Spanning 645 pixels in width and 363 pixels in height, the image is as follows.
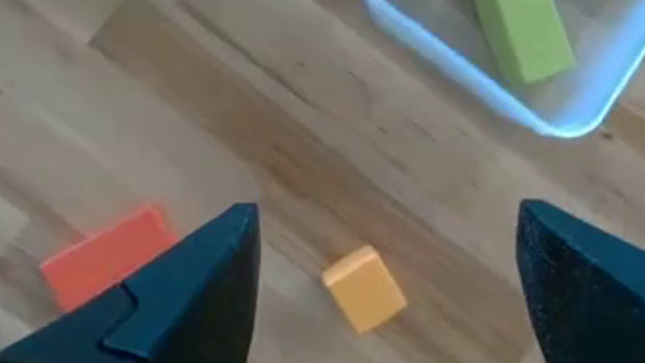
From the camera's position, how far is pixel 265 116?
13.08 inches

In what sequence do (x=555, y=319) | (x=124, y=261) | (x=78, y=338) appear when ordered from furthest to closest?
(x=124, y=261)
(x=555, y=319)
(x=78, y=338)

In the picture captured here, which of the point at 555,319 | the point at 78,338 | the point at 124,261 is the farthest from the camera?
the point at 124,261

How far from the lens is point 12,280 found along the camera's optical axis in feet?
1.076

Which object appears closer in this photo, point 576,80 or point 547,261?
point 547,261

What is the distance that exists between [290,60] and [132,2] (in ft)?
0.288

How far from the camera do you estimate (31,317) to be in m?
0.330

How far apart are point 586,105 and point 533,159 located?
0.165ft

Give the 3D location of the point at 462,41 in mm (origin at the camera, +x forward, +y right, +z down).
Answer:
(337, 77, -77)

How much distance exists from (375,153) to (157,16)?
0.447 ft

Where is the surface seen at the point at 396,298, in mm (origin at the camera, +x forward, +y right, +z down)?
(314, 37, 56)

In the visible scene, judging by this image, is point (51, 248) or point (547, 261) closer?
point (547, 261)

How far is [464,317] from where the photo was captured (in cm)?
34.9

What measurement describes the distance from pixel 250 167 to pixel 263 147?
1.2 centimetres

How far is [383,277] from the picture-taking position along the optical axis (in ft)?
1.025

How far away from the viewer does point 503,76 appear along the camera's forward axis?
0.333 meters

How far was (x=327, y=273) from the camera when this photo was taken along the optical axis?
1.075 ft

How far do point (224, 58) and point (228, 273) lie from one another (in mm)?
259

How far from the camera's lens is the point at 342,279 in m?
0.312

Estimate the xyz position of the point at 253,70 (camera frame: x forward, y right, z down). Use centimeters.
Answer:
(33.0, -3.6, -5.9)

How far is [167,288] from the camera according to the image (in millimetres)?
75

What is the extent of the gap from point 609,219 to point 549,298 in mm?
287

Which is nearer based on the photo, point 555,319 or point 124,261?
point 555,319
